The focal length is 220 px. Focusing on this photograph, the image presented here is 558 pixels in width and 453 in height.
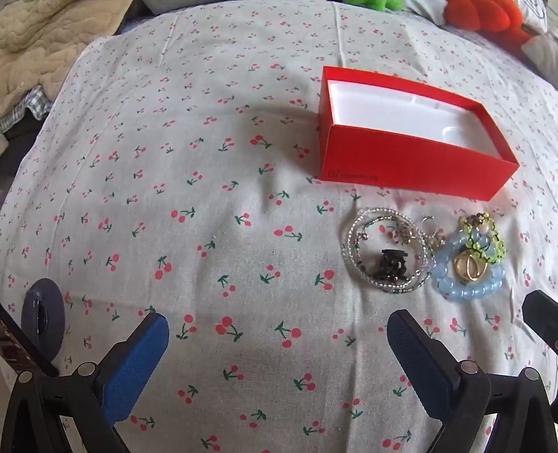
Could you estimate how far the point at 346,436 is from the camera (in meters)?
0.110

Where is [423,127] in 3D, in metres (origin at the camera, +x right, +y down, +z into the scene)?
(0.128, -0.095, 0.189)

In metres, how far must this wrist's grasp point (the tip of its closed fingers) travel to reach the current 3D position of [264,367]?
0.043

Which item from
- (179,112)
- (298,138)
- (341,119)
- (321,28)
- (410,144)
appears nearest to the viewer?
(410,144)

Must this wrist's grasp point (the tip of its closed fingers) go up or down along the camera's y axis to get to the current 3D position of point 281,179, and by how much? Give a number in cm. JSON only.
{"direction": "up", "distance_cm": 7.8}

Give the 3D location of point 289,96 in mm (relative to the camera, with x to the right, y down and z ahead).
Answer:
(11, -151, 252)

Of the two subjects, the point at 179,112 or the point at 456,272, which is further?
the point at 179,112

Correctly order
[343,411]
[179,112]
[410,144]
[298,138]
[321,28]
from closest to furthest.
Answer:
1. [343,411]
2. [410,144]
3. [298,138]
4. [179,112]
5. [321,28]

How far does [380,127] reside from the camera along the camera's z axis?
0.186m

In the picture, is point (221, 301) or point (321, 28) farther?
point (321, 28)

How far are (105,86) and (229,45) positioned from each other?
254 mm

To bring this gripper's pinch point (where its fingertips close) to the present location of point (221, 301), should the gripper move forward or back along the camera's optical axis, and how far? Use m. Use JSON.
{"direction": "forward", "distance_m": 0.027}

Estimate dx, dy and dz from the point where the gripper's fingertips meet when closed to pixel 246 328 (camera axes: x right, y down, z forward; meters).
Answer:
(-0.020, 0.022, 0.017)

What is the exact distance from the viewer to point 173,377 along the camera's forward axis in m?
0.131

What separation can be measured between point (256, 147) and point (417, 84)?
171mm

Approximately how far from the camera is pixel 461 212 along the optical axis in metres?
0.185

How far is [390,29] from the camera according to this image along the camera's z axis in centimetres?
31.6

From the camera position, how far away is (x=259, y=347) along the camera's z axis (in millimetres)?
141

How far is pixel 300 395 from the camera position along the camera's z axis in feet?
0.411

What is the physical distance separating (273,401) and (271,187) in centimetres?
14.9

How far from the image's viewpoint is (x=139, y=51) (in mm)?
355

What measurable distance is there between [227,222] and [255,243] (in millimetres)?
26

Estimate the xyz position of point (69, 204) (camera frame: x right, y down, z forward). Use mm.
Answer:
(-222, -32, 205)

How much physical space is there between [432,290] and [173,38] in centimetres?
54.3

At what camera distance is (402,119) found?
0.629 feet

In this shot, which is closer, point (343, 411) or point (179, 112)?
point (343, 411)

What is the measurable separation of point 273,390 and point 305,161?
0.173 m
